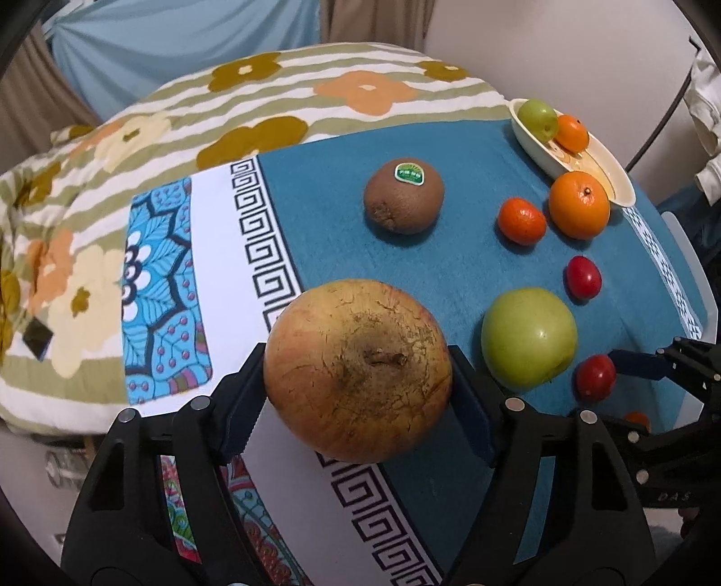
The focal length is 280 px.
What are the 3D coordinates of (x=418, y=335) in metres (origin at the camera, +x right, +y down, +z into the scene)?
(0.020, 0.020, 0.090)

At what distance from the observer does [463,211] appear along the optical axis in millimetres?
198

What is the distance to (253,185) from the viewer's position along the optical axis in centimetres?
19.9

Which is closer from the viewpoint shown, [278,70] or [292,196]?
[292,196]

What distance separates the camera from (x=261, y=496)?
10.0cm

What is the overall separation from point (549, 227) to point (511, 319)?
0.143 metres

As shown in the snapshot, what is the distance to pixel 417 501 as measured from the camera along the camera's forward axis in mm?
104

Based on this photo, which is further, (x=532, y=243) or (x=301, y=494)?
(x=532, y=243)

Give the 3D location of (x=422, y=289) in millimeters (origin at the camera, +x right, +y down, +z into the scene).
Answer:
(39, 8, 164)

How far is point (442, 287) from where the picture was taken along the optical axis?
6.48 inches

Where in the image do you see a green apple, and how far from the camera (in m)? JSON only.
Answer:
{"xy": [530, 338], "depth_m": 0.103}

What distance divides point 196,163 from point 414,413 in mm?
620

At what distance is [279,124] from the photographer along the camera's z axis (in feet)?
1.756

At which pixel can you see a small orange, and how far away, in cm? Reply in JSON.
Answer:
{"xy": [572, 132], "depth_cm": 23.8}

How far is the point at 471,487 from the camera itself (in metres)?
0.107

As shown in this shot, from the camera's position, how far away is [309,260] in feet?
0.554

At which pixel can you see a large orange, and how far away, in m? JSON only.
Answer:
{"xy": [578, 204], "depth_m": 0.163}

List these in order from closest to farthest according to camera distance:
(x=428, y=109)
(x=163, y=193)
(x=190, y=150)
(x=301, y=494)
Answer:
(x=301, y=494) < (x=163, y=193) < (x=190, y=150) < (x=428, y=109)

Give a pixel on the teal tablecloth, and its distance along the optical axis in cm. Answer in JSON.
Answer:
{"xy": [324, 212], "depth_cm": 18.9}

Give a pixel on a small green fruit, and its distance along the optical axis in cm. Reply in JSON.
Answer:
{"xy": [537, 118], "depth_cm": 22.9}

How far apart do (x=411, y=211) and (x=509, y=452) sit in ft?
0.433

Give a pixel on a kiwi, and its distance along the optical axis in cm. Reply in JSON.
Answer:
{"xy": [404, 195], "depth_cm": 15.4}

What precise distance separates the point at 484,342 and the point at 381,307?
0.067 meters
